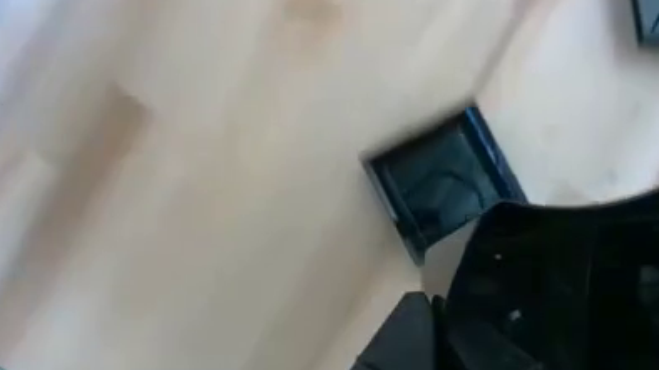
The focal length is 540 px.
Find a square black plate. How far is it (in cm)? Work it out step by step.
Pixel: (442, 176)
Edges: (390, 213), (502, 154)
Apparent size = √((502 - 390)² + (213 - 154)²) = 127 px
Physical size ≈ 6.2 cm
Distance = focal length · physical size / apparent size = 540 · 6.2 / 127 = 26.4 cm
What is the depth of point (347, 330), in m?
0.278
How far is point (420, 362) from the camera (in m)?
0.076
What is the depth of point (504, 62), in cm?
27.5
